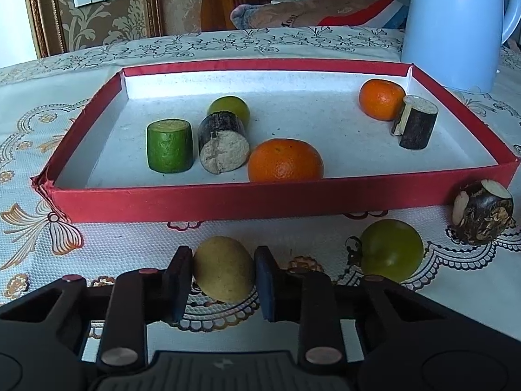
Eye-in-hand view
Between the tan round fruit at (223,269) and the red tray at (271,198), the one closer to the camera is the tan round fruit.
In the depth comparison of the orange at (286,163) and the upright cane stub at (416,121), the closer one is the orange.
Between the dark peeled chunk at (481,211) and the green chunk at (170,146), the one that lies farther from the camera is the green chunk.
From the viewpoint of this photo, the olive-green fruit at (389,252) is 14.5 cm away.
Measured along its longest side, the orange at (286,163) is about 4.3 cm.
